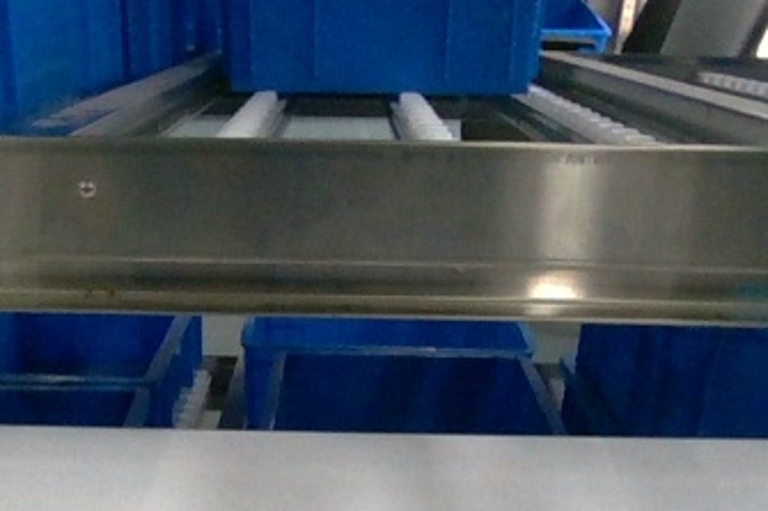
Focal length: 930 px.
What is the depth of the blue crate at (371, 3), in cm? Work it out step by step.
Physical span ~ 31.2 cm
Opposite edges: (223, 3), (539, 3)
Span in pixels = 539 - 223 = 316 px
Depth = focal length * physical span / span in pixels = 930 * 31.2 / 316 = 91.8 cm
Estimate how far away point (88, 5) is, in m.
0.77
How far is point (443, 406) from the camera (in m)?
1.23
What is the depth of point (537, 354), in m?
1.24
